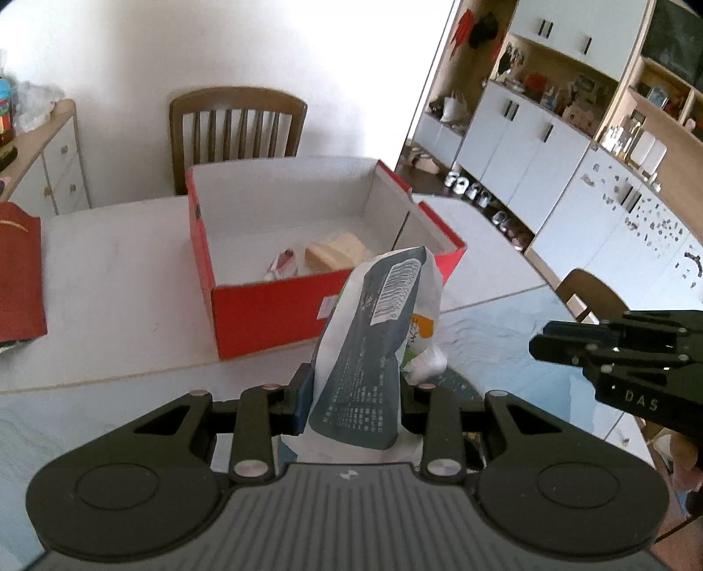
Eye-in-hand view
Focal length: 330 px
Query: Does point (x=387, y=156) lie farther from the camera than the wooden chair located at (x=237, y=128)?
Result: Yes.
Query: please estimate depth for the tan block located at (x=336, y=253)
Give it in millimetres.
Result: 419mm.
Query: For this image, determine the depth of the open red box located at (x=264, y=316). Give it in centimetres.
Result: 28.5cm.
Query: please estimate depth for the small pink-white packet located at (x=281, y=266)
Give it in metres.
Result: 0.389m.
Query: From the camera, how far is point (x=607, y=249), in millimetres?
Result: 1520mm.
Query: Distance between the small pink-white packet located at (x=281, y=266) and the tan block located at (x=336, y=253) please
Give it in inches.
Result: 2.9in.
